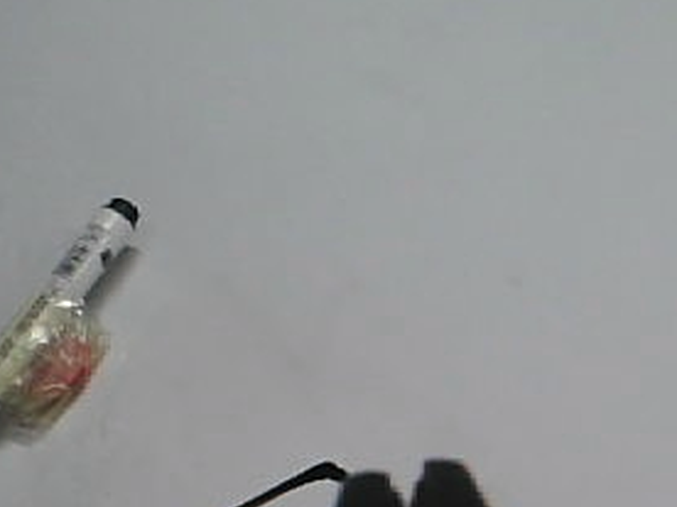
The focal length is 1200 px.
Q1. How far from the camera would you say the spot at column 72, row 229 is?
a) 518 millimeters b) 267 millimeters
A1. a

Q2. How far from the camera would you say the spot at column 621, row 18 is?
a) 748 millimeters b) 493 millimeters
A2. b

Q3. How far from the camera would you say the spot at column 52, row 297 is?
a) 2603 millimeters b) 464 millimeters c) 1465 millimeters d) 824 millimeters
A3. b

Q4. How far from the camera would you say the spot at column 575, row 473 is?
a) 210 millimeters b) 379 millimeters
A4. b

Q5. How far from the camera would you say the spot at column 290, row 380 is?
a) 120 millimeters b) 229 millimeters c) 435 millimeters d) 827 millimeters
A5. c

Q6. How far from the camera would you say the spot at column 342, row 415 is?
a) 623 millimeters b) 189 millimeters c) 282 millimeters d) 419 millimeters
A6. d

